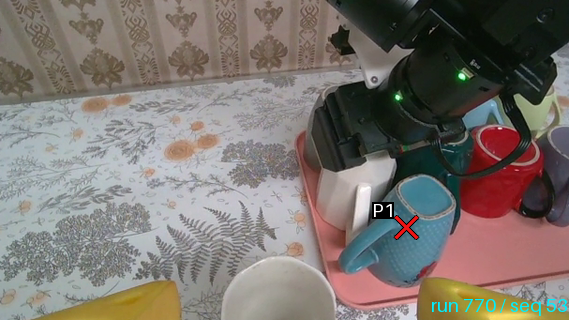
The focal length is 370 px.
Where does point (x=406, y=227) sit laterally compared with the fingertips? 4.0in right
